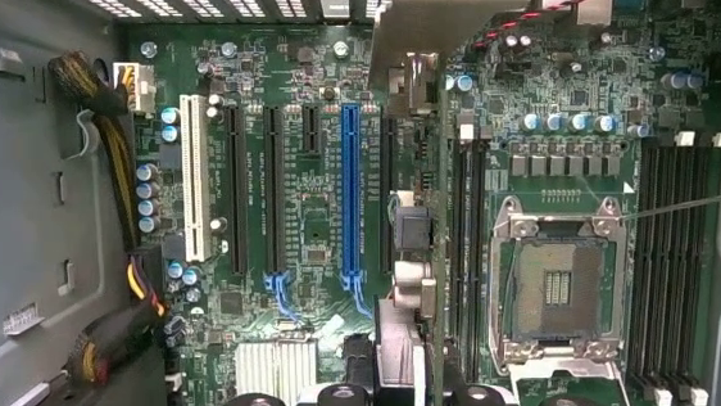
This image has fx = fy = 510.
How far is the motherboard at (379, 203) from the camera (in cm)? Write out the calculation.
Actual size ~ 31.7 cm
Edges: (140, 198), (715, 211)
Apparent size = sqrt((715 - 140)**2 + (211 - 198)**2) = 575 px
Depth = focal length * actual size / apparent size = 510 * 31.7 / 575 = 28.1 cm
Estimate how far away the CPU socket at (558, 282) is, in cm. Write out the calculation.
Actual size ~ 8.0 cm
Edges: (558, 215), (558, 356)
Apparent size = 356 - 215 = 141 px
Depth = focal length * actual size / apparent size = 510 * 8.0 / 141 = 28.9 cm
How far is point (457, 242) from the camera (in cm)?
27.8
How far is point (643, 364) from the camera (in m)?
0.290
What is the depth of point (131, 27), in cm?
26.2
